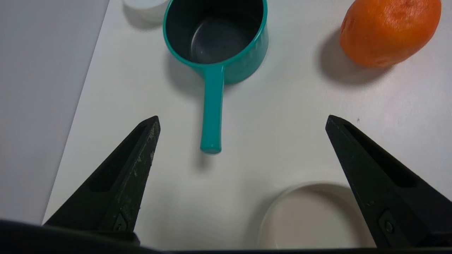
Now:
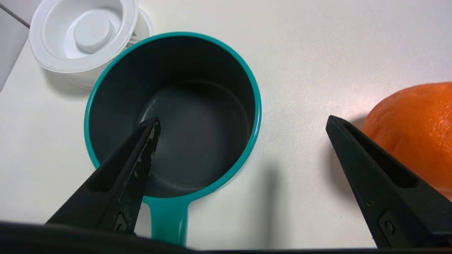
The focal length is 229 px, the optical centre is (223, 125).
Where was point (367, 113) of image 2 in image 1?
hidden
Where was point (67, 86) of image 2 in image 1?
[141, 22]
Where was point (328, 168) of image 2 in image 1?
[320, 62]
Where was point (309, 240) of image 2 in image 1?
[303, 108]
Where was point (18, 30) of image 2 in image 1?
out of view
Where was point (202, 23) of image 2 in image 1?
out of view
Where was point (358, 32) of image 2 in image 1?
out of view
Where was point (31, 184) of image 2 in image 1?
[125, 85]
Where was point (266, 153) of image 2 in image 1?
[276, 55]
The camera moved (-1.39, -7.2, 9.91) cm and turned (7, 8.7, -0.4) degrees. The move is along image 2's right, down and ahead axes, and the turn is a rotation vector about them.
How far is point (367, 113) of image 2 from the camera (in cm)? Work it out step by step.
Match in image 1: hidden, so can't triangulate
Depth ≈ 18.7 cm
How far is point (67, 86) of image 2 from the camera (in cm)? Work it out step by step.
Match in image 1: (141, 22)
Lens distortion: small
Without the rotation = (141, 22) rotated by (-7, -8.7, 0.4) degrees = (105, 48)
Parallax in x = 105 - 67 = 38 px
Pixels from centre = 105 - 223 = -118 px
Depth = (focal length · move right - pixels from centre · move ahead) / parallax = (229 · (-1.39) - (-118) · 9.91) / 38 = (-318.31 - (-1169.38)) / 38 = 851.07 / 38 = 22.4 cm
